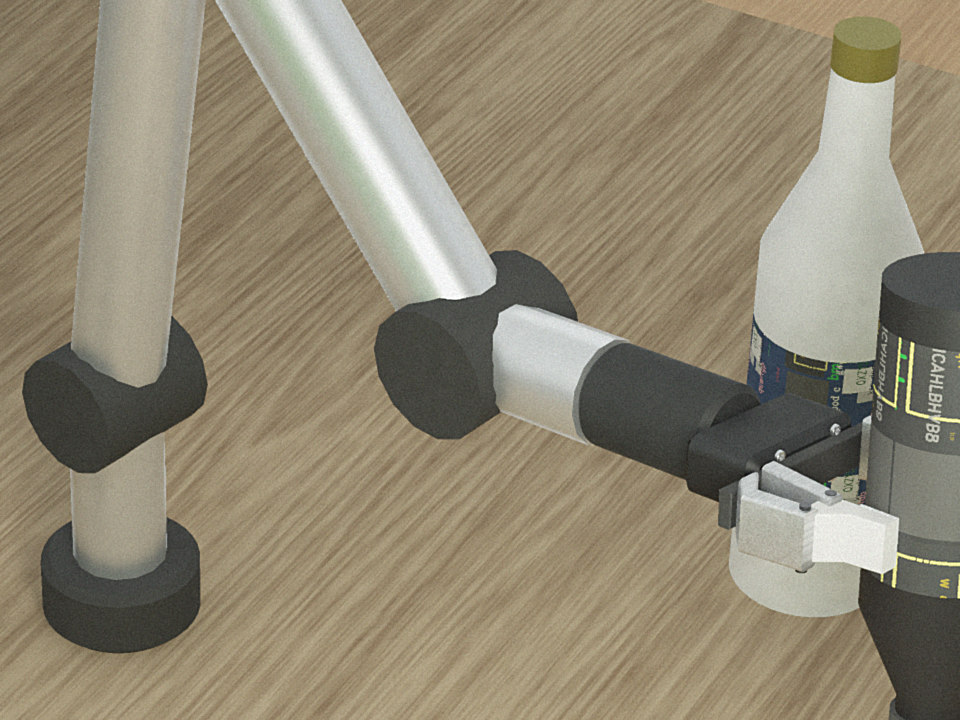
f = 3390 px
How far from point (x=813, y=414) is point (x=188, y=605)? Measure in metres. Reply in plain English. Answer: Best guess: 0.42 m.
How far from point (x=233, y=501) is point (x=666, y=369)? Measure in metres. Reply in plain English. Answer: Roughly 0.44 m in a straight line.
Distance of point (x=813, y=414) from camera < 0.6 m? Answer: no
